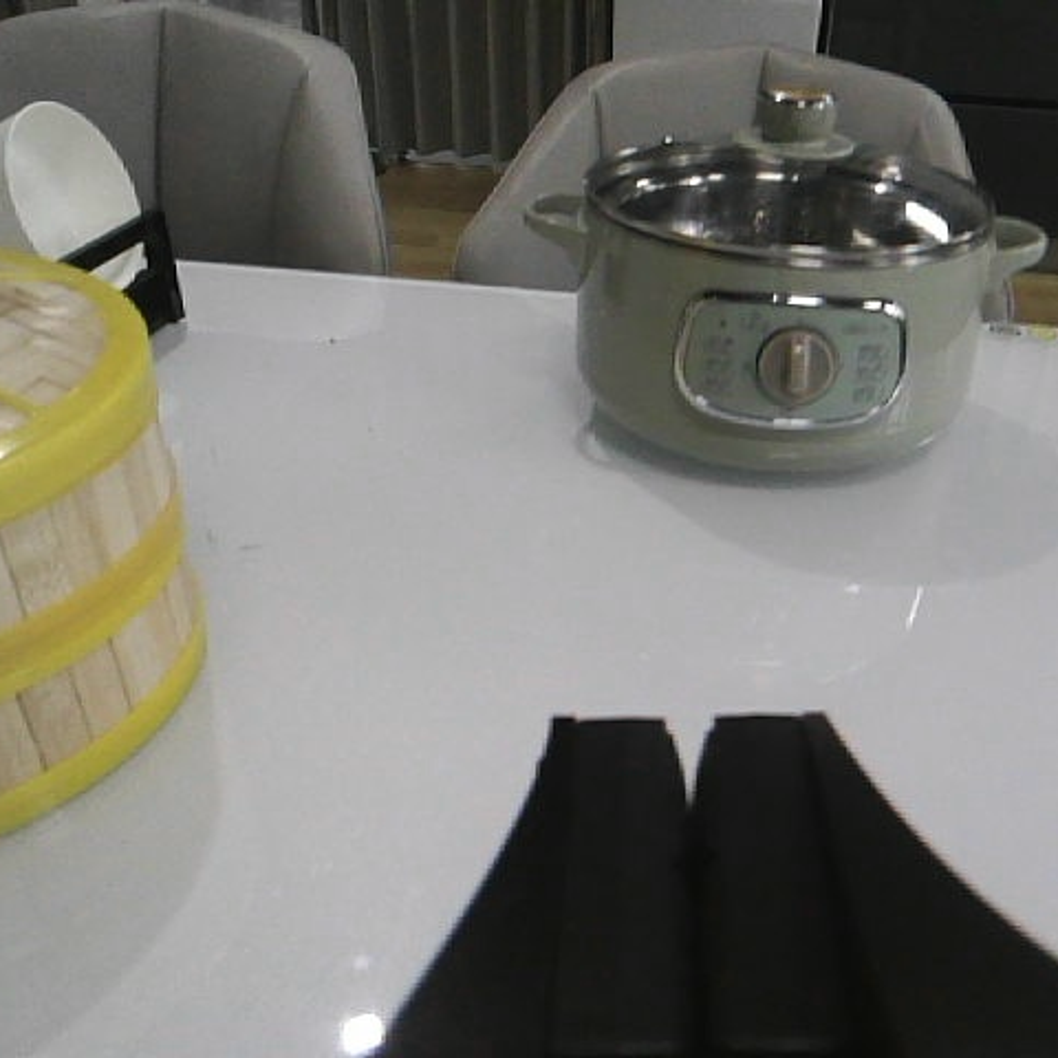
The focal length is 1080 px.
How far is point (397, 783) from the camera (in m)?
0.408
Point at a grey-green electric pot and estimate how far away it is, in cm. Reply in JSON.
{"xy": [781, 307], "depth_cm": 54.1}
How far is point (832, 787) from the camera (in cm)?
9.9
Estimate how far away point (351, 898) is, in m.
0.364
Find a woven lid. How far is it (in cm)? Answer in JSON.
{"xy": [65, 353], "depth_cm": 38.3}
